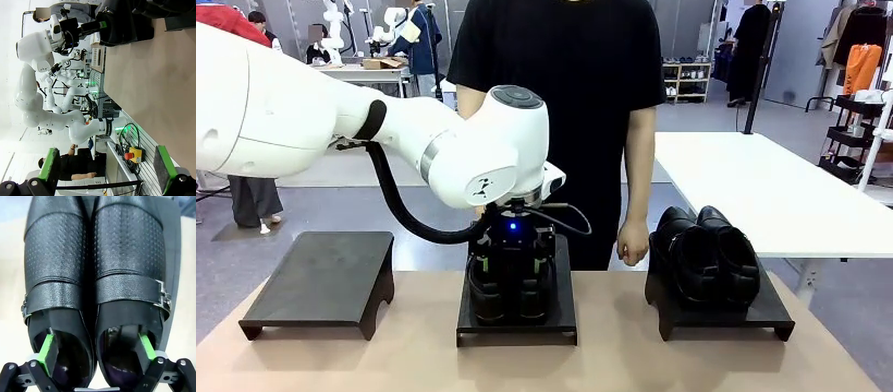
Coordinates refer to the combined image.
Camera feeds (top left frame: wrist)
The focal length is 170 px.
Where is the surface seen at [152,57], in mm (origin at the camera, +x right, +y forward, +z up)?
(188, 566, 142)

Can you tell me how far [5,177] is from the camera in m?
2.619

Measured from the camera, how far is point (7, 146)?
3596 mm

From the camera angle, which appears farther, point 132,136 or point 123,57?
point 132,136

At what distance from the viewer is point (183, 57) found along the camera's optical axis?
39.5cm

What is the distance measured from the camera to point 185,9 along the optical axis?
243 mm

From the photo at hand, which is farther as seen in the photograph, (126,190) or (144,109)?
(126,190)

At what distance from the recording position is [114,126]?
1119 millimetres

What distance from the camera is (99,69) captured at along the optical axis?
2152 millimetres

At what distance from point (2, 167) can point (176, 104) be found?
11.552ft

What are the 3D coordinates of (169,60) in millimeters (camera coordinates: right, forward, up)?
(207, 457, 110)

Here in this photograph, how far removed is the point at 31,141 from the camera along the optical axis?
398.8cm

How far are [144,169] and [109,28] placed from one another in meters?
0.733

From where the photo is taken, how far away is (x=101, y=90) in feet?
7.069

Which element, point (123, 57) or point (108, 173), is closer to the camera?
point (123, 57)

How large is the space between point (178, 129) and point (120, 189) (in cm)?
80.9

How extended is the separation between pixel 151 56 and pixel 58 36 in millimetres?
327
